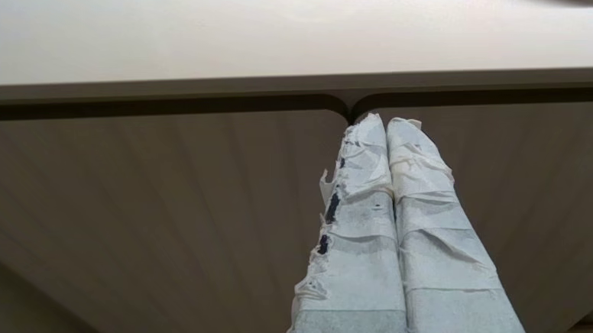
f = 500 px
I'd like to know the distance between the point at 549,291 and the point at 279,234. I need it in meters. 0.450
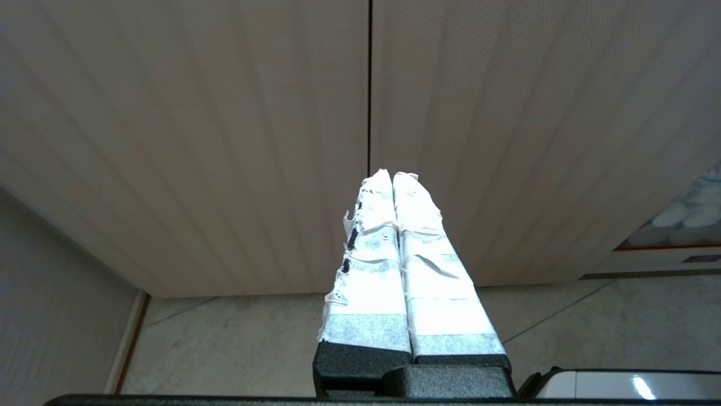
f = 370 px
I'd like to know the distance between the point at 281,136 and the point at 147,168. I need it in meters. 0.163
